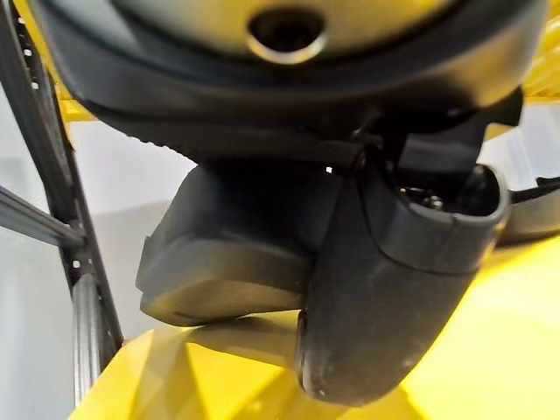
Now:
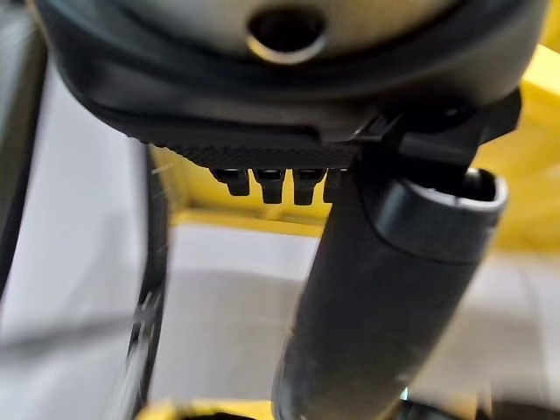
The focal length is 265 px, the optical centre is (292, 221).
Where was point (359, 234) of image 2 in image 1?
on the gripper
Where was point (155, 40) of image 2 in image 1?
on the gripper
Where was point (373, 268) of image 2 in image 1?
on the gripper
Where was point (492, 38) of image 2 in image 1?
on the gripper
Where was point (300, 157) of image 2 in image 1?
on the gripper
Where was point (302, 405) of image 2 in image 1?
on the gripper
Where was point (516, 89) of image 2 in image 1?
on the gripper
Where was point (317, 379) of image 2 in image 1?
on the gripper
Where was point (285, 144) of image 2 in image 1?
on the gripper
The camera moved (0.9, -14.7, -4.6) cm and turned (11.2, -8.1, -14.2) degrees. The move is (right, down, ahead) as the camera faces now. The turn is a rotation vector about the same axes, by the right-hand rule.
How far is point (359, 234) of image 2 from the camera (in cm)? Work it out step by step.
Same point in image 1: it moves with the camera, so can't triangulate
Estimated depth ≈ 6.3 cm
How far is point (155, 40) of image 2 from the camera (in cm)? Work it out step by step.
Same point in image 1: it moves with the camera, so can't triangulate
Estimated depth ≈ 4.2 cm
